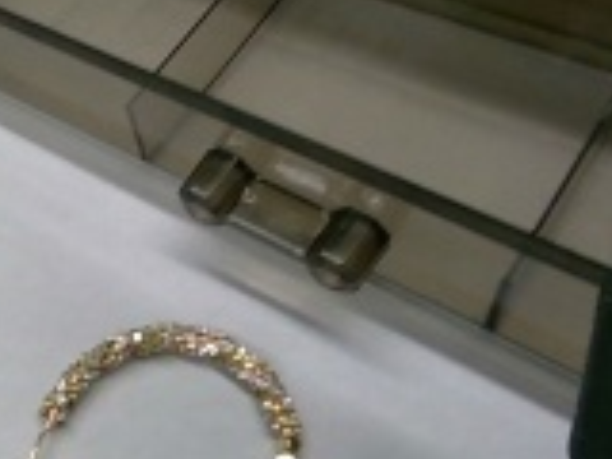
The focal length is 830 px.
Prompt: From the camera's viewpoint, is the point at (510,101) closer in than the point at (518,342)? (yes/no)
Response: No

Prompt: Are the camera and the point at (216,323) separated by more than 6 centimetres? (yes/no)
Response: Yes

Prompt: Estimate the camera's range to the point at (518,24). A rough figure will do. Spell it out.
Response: Eighteen centimetres

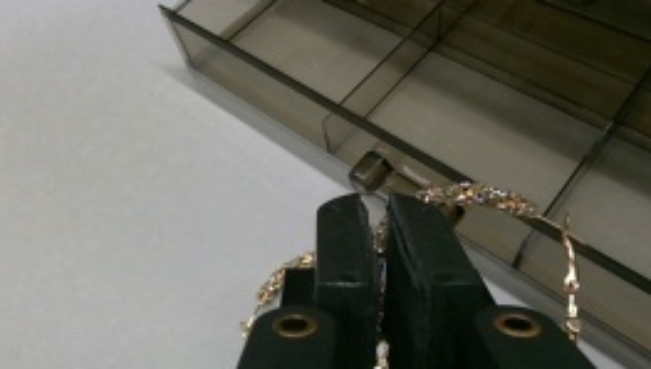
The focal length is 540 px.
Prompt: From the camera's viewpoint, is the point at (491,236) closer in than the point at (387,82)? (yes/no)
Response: Yes

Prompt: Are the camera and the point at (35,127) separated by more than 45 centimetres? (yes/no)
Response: No

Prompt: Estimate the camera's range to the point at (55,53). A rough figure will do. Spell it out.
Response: Twenty-four centimetres

